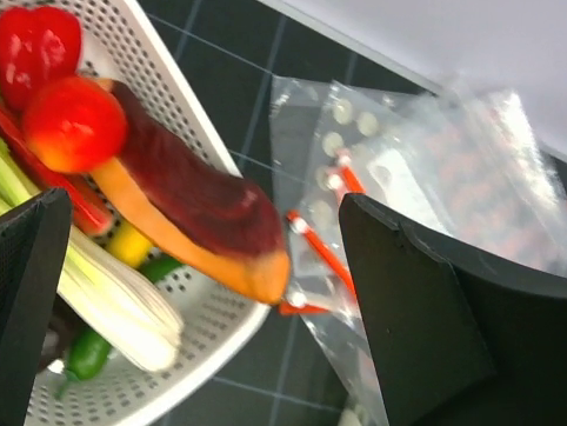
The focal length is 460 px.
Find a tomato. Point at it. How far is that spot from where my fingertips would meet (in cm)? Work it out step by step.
Where the fingertips would meet: at (206, 202), depth ≈ 14.9 cm
Tomato: at (74, 121), depth ≈ 33.1 cm
Ahead = object depth - fingertip depth = 33.1 - 14.9 = 18.2 cm
Right of the fingertips ≈ -9.8 cm
Down from the fingertips ≈ -3.6 cm
Distance = √(ahead² + right² + down²) = √(18.2² + (-9.8)² + (-3.6)²) = 21.0 cm
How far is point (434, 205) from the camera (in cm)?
55.5
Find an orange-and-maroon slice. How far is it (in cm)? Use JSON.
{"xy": [191, 202], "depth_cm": 37.0}
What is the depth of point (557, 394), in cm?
6.1
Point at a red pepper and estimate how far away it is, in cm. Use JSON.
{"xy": [35, 42], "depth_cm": 37.1}
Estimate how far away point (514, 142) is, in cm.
61.3
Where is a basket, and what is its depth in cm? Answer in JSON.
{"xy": [108, 7], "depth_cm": 40.4}
